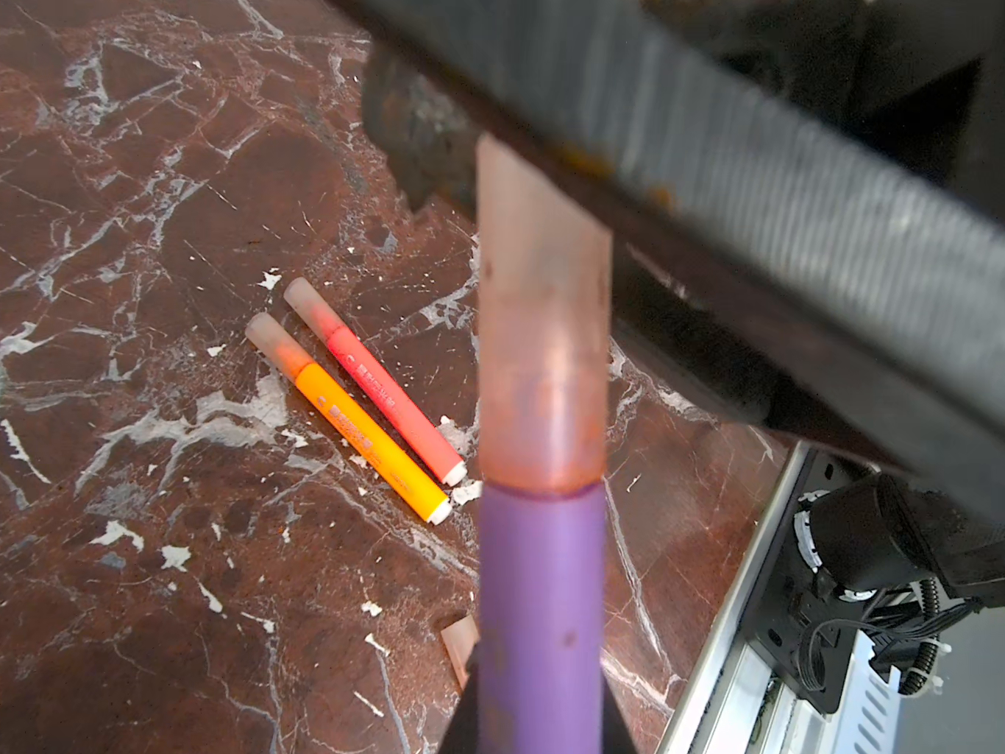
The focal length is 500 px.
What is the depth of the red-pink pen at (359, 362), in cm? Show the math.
Physical size ~ 13.5 cm
Edge pixels: (292, 283), (459, 480)
Size in pixels = sqrt((459 - 292)**2 + (480 - 283)**2) = 258 px
Depth = focal length * physical size / size in pixels = 500 * 13.5 / 258 = 26.2 cm
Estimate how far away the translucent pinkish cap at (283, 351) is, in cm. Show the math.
Physical size ~ 3.5 cm
Edge pixels: (251, 319), (302, 370)
Size in pixels = sqrt((302 - 251)**2 + (370 - 319)**2) = 72 px
Depth = focal length * physical size / size in pixels = 500 * 3.5 / 72 = 24.3 cm
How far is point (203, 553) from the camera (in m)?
0.21
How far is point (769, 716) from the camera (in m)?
0.28
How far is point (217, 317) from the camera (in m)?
0.26
